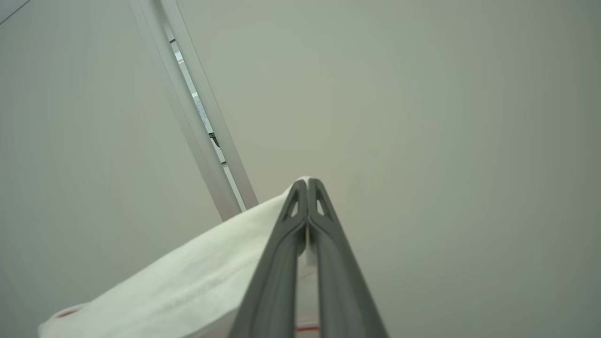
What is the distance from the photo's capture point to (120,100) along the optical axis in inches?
14.04

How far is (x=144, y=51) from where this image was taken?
0.332 m

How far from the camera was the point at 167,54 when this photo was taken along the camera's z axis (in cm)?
33.0

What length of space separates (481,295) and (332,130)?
0.386m

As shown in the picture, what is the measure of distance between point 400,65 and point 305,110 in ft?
0.457

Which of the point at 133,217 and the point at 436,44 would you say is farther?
the point at 133,217

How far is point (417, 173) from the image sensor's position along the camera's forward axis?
33.9cm

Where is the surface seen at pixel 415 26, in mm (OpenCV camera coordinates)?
(148, -181, 289)

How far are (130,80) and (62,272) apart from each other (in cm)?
42.8

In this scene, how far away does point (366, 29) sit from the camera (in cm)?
30.0

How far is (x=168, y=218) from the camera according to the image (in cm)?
39.8

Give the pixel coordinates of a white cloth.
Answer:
[197,282]

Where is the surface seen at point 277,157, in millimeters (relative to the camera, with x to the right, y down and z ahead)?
(-34, -15, 358)

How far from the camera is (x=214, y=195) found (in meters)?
0.376

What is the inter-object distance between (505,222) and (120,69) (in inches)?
25.06

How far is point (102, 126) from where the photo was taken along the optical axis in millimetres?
371
